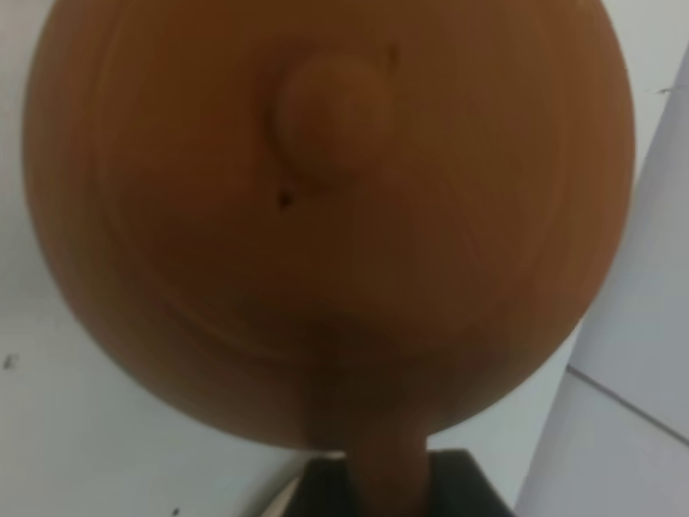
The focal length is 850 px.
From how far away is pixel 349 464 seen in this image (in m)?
0.106

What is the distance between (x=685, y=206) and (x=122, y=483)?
0.340 m

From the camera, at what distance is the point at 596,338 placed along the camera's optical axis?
522 millimetres

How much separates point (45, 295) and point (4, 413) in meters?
0.034

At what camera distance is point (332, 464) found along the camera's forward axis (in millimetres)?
110

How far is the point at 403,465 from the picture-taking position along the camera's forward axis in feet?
0.341

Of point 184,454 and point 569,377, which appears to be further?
point 569,377

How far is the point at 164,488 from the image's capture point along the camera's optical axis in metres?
0.284

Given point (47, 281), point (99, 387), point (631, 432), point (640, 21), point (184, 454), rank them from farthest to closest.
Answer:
point (631, 432) → point (640, 21) → point (184, 454) → point (99, 387) → point (47, 281)

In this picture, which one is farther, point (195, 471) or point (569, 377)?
point (569, 377)

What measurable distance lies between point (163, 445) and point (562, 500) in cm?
36.6

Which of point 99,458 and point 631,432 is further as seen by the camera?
point 631,432

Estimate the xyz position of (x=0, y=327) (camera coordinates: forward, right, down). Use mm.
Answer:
(215, -86, 17)

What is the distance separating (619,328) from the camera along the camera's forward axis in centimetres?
51.1

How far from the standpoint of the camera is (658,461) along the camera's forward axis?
1.665 ft

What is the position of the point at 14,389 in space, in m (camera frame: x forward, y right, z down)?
(0.225, -0.087, 0.034)

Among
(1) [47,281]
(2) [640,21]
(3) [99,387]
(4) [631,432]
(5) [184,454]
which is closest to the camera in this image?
(1) [47,281]

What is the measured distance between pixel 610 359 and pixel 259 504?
27.4 centimetres

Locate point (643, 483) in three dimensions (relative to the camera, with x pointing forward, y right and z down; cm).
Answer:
(51.7, 18.1, 13.7)

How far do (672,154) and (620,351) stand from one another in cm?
12.1

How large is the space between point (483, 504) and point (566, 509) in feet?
1.645

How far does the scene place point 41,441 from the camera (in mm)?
239

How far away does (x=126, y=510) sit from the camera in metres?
0.275
